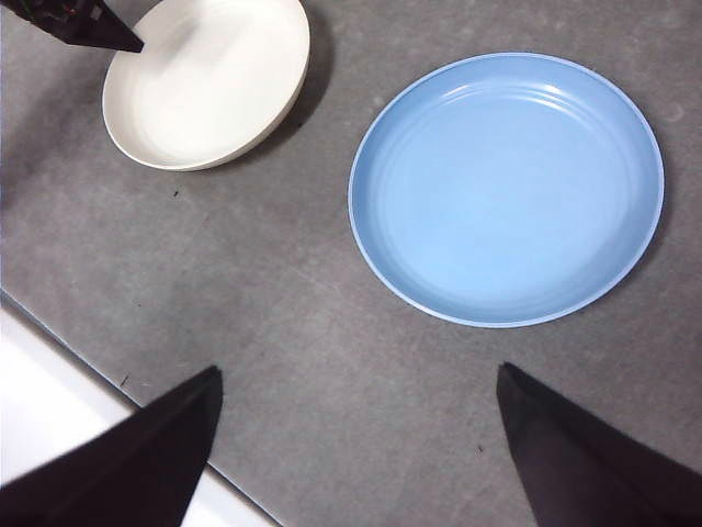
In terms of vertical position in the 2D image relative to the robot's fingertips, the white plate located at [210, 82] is further up.
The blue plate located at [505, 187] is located 25.9 centimeters from the end effector's fingertips.
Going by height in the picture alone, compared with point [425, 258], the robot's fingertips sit lower.
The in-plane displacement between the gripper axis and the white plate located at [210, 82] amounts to 13.4 centimeters left and 6.1 centimeters up.
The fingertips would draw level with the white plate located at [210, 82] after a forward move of 36.7 centimeters.
